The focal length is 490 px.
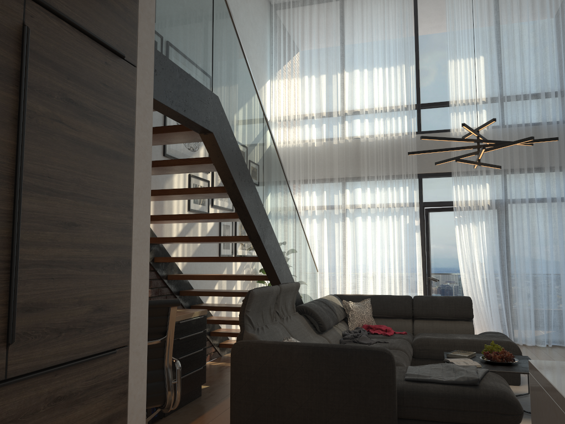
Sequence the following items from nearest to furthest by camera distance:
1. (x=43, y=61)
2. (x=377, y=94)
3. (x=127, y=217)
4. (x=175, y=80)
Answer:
1. (x=43, y=61)
2. (x=127, y=217)
3. (x=175, y=80)
4. (x=377, y=94)

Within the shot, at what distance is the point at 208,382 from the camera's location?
188 inches

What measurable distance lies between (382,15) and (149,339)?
6.83 m

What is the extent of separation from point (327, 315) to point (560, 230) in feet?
12.9

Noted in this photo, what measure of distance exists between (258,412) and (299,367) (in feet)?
1.32

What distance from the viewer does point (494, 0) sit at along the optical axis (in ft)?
24.0

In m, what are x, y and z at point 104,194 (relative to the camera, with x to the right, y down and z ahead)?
(-0.67, -0.07, 1.84)

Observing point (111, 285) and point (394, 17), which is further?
point (394, 17)

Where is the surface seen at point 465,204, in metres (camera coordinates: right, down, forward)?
(2.63, -0.11, 7.06)

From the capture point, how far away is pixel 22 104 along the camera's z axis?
4.80 ft

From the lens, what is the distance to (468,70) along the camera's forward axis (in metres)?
7.23

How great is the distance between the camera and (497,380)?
3.18 meters

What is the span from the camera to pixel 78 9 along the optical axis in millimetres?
1733

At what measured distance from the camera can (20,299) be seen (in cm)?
145

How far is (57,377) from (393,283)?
6.18m

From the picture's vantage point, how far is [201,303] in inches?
220

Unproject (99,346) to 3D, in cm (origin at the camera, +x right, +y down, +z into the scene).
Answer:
(-67, 49, 179)

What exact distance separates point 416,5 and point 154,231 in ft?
18.8

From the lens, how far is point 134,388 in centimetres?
199

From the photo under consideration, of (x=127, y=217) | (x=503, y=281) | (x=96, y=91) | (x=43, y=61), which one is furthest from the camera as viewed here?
(x=503, y=281)

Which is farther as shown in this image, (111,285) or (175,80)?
(175,80)

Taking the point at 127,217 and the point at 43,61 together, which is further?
the point at 127,217

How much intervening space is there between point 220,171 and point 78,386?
1.99 meters
